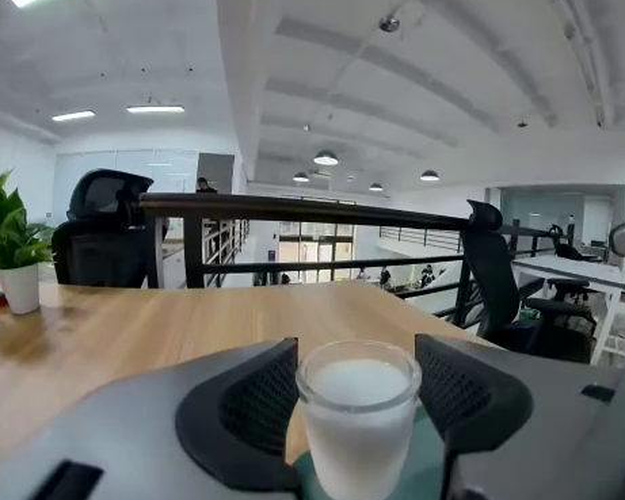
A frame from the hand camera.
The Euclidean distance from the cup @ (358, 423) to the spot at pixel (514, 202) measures 7.7 metres.
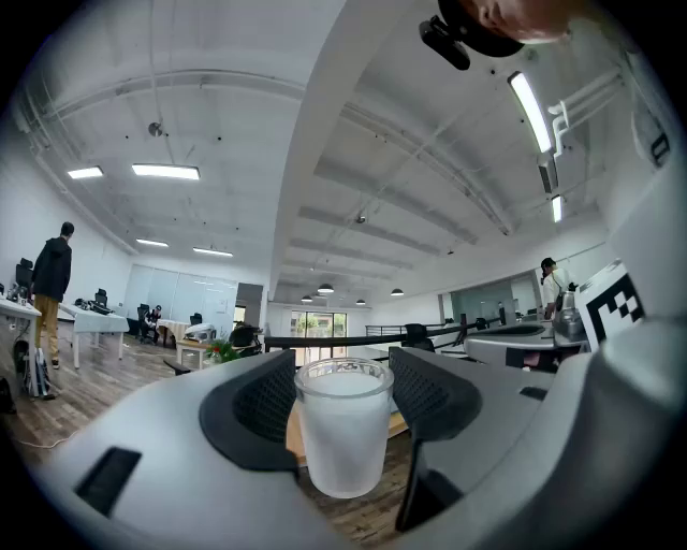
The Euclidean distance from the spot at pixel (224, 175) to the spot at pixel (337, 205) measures 2.5 metres.
